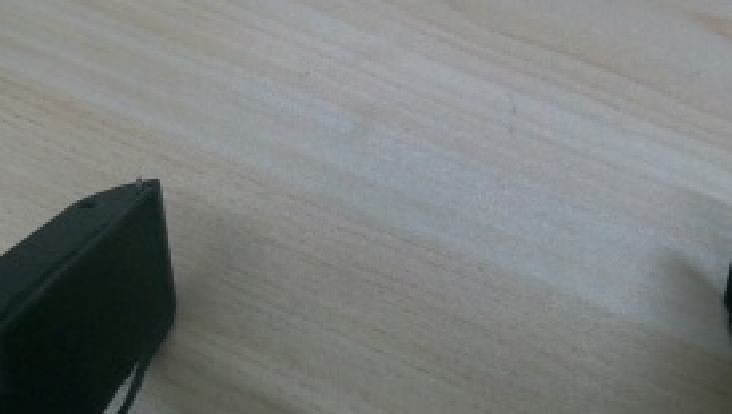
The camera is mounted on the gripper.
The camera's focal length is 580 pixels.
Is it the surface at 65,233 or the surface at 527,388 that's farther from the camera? the surface at 527,388
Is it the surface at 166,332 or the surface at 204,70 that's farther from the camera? the surface at 204,70
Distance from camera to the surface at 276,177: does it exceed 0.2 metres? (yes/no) no
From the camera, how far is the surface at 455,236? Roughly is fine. approximately 0.10 metres
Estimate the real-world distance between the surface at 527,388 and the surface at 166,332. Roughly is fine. approximately 0.06 metres
